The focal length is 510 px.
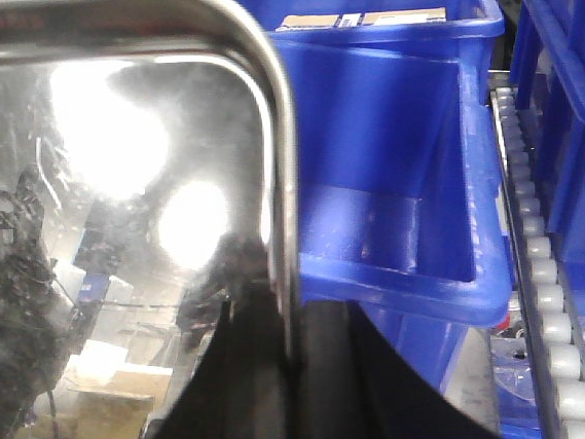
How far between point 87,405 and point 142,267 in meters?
0.052

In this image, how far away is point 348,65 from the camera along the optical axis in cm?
56.2

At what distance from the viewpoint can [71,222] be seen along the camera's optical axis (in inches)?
6.41

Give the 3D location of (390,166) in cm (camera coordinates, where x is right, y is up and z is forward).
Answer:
(12.0, 6.6, 62.6)

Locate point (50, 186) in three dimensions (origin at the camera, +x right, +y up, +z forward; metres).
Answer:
(-0.078, 0.011, 0.163)

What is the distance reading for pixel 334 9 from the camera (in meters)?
0.842

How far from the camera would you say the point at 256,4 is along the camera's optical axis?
0.828 metres

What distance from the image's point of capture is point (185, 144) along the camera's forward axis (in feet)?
0.490

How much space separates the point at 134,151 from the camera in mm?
158

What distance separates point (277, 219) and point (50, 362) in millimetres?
89

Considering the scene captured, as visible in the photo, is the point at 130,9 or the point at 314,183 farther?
the point at 314,183

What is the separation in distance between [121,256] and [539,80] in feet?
2.182

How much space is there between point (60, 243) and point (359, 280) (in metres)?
0.163

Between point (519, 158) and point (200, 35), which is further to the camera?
point (519, 158)

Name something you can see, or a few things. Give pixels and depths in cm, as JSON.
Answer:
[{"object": "roller track", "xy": [559, 359], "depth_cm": 42.3}, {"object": "silver tray", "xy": [107, 174], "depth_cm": 15.9}]

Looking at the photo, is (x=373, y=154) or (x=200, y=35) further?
(x=373, y=154)

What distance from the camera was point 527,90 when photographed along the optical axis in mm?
735

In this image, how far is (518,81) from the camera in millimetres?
767
